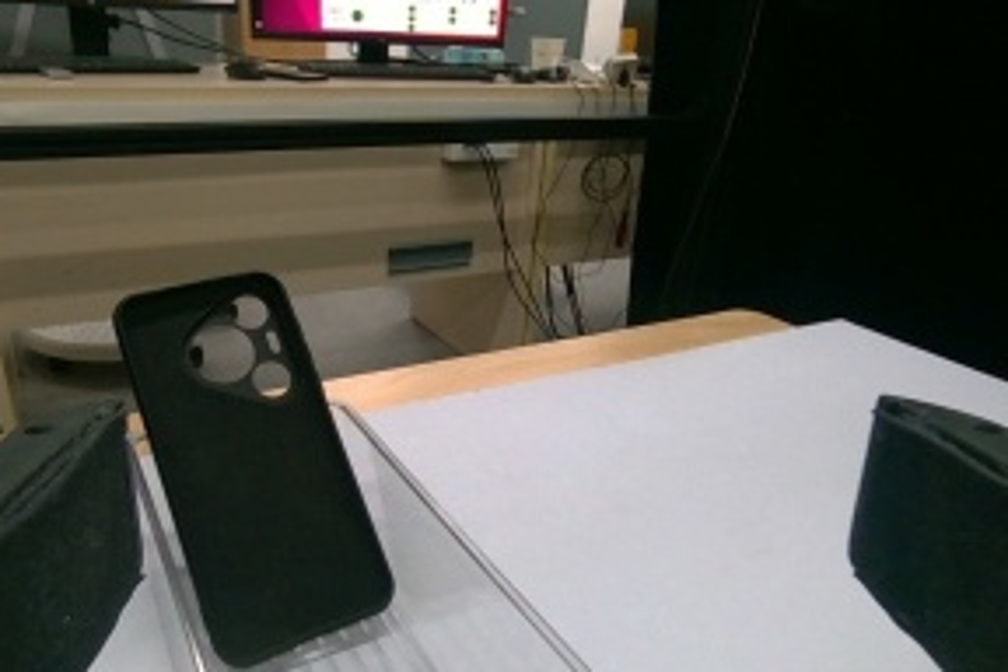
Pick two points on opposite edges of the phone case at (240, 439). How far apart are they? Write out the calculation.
True size ~ 16.6 cm
Opposite edges: (185, 285), (311, 637)
Size in the image = sqrt((311 - 185)**2 + (637 - 285)**2) = 374 px
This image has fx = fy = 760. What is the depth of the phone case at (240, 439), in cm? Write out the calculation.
Depth = focal length * true size / size in the image = 760 * 16.6 / 374 = 33.7 cm
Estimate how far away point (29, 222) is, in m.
1.31
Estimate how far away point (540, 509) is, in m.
0.41
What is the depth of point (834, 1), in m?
1.34
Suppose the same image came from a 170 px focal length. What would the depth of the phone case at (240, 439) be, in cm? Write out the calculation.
Depth = focal length * true size / size in the image = 170 * 16.6 / 374 = 7.5 cm
